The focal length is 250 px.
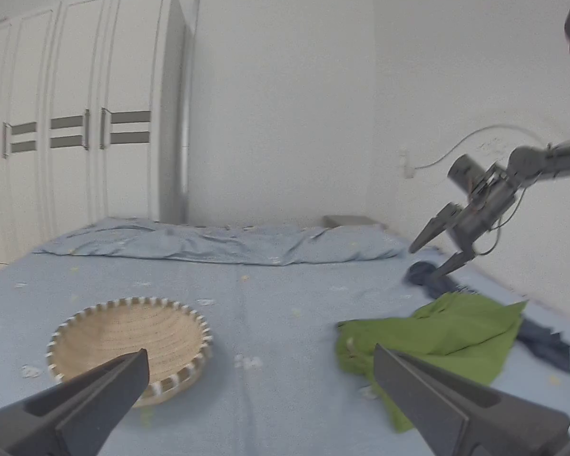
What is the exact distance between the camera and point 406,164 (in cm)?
153.7

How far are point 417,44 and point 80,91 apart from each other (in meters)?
2.13

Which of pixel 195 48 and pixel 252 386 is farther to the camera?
pixel 195 48

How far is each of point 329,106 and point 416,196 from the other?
3.371 feet

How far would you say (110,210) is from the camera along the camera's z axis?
1.25 metres

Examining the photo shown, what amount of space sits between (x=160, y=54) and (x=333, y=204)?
166.3 centimetres

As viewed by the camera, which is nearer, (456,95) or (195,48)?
(456,95)

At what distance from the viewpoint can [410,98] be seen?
4.801 feet

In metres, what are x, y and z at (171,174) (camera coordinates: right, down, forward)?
(-0.793, -0.383, 1.613)

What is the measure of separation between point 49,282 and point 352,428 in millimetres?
878

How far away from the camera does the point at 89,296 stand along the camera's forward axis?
0.54 m

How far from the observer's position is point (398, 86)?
5.162ft

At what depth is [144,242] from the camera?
2.868 ft

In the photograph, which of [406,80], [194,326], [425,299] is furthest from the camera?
[406,80]

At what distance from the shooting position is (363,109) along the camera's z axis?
77.37 inches

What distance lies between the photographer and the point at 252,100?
177.3 cm

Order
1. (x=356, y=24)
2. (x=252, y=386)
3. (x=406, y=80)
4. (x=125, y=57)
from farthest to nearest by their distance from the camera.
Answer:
(x=356, y=24) > (x=406, y=80) > (x=125, y=57) > (x=252, y=386)

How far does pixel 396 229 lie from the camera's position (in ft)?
5.33

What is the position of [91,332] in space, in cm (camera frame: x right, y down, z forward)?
(-37.0, 20.3, 36.7)

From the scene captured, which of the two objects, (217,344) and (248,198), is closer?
(217,344)

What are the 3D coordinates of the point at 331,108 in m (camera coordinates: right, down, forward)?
(0.392, -0.976, 1.910)

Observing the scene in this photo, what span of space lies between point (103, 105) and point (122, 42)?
0.40 m

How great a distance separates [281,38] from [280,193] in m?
1.27
